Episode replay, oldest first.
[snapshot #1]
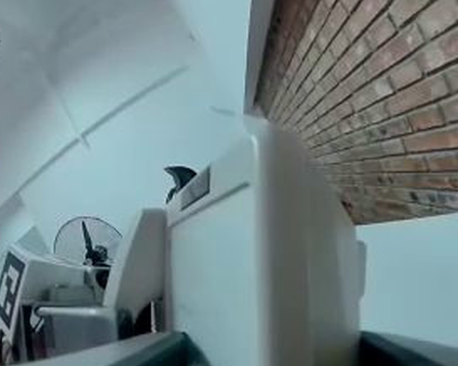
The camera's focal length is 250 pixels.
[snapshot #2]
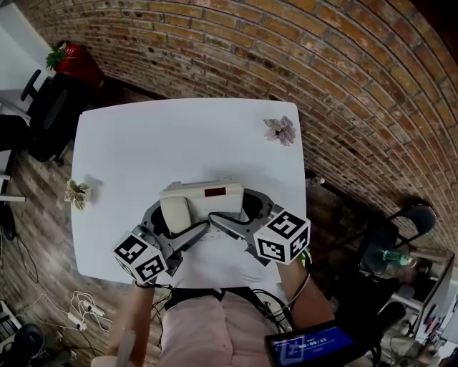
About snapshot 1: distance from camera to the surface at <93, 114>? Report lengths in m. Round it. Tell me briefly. It's roughly 2.4 m from the lens.
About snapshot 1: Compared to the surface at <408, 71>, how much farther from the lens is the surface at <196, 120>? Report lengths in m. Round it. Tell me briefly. Something like 1.9 m.
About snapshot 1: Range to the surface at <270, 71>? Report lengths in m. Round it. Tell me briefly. 1.4 m, roughly.
